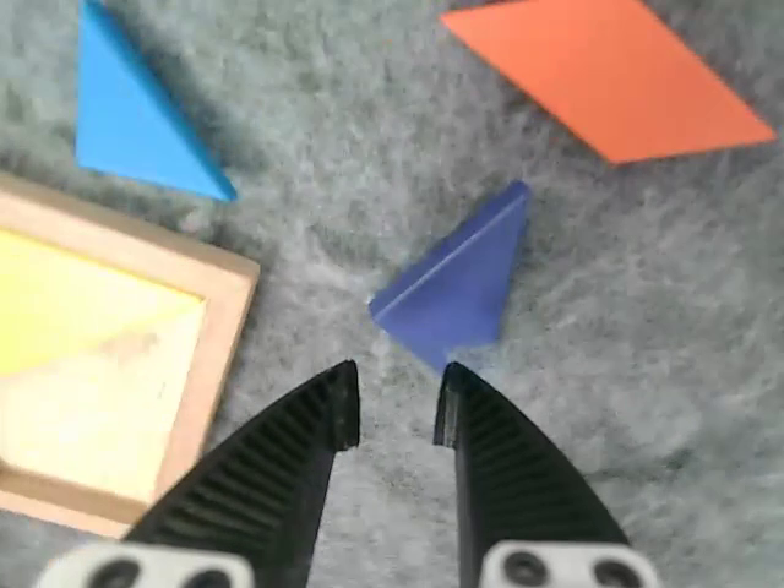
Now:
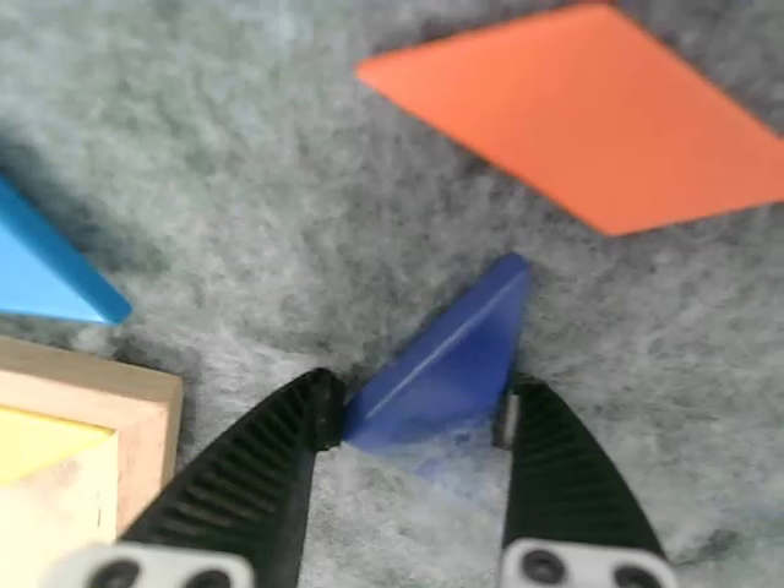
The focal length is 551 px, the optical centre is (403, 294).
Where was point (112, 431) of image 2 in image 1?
[202, 298]
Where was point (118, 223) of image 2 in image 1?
[235, 126]
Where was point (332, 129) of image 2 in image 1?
[412, 65]
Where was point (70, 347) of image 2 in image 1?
[176, 228]
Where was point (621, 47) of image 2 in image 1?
[630, 17]
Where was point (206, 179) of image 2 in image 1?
[310, 96]
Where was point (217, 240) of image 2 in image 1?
[310, 148]
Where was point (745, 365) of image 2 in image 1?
[706, 292]
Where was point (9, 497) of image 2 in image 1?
[89, 365]
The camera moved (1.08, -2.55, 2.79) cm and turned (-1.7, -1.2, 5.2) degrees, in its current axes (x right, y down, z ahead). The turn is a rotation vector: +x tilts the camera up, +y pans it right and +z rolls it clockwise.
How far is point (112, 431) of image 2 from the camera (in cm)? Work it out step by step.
Match in image 1: (202, 298)
Lens distortion: small
Corrected for the turn = (202, 298) rotated by (1.7, 1.2, -5.2) degrees = (215, 299)
Disparity in y = 299 - 431 = -132 px
Pixels from centre = 299 - 294 = 5 px
Depth = (focal length * move down - pixels from centre * move ahead) / disparity = (551 * (-2.55) - 5 * 2.79) / (-132) = (-1405.05 - 13.95) / (-132) = -1419 / (-132) = 10.8 cm
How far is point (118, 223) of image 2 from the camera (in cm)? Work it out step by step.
Match in image 1: (235, 126)
Lens distortion: small
Corrected for the turn = (235, 126) rotated by (1.7, 1.2, -5.2) degrees = (231, 125)
Disparity in x = 231 - 118 = 113 px
Pixels from centre = 231 - 403 = -172 px
Depth = (focal length * move right - pixels from centre * move ahead) / disparity = (551 * 1.08 - (-172) * 2.79) / 113 = (595.08 - (-479.88)) / 113 = 1074.96 / 113 = 9.5 cm
